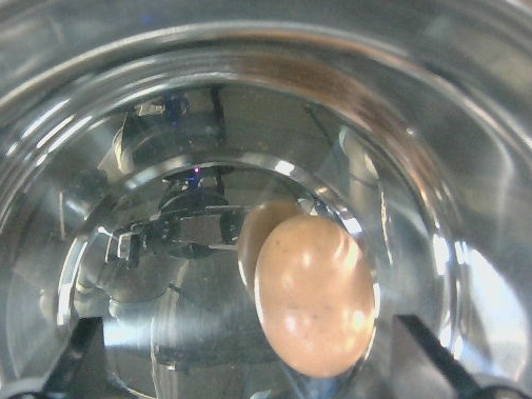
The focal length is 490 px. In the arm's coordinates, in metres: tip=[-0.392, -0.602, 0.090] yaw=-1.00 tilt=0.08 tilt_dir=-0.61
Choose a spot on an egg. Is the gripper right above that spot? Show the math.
Egg: pixel (313, 281)
Where the gripper would land: (227, 278)
Error right in the image ≈ 0.024 m
Error up in the image ≈ 0.014 m
Image right, in the arm's axes = (cos(yaw), sin(yaw)) = (cos(-1.00), sin(-1.00)) = (0.540, -0.841)
Image up, in the arm's axes = (-sin(yaw), cos(yaw)) = (0.841, 0.540)
Move = error right · image right + error up · image up = 0.024 · (0.540, -0.841) + 0.014 · (0.841, 0.540) = (0.025, -0.013) m
Goal = tip + move = (-0.392, -0.602) + (0.025, -0.013) = (-0.367, -0.615) m
Length of the move = √(0.025² + (-0.013)²) = 0.028 m
Lined up (within 0.02 m)? 0.028 ≥ 0.02, so no
